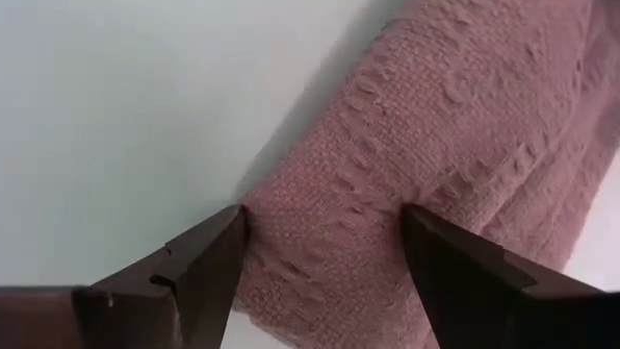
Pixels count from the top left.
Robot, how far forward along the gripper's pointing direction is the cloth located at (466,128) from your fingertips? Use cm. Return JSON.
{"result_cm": 1.0}
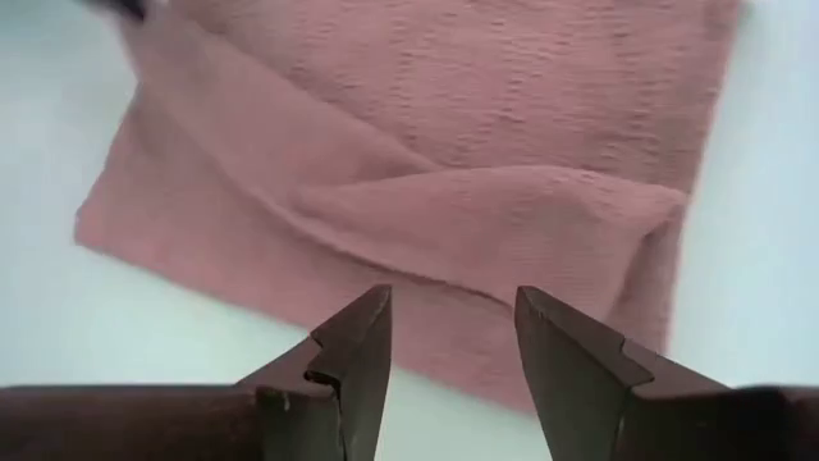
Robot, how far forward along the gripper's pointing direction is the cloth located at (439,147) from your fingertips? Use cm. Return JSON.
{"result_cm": 16.0}
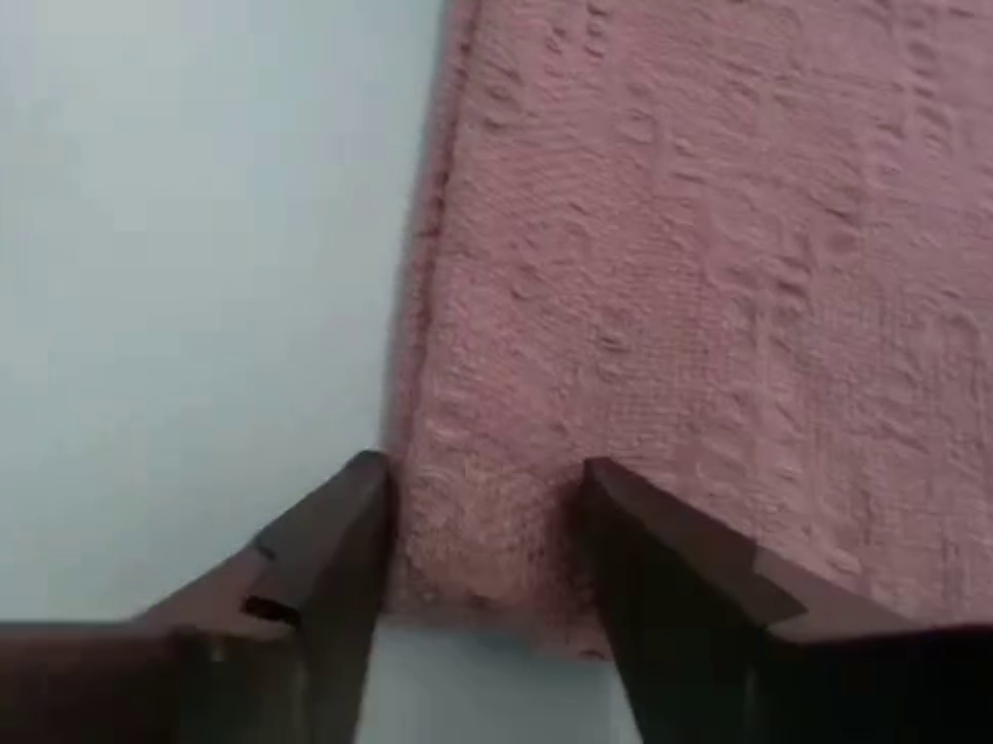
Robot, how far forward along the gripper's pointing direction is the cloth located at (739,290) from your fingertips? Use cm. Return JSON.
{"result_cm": 2.8}
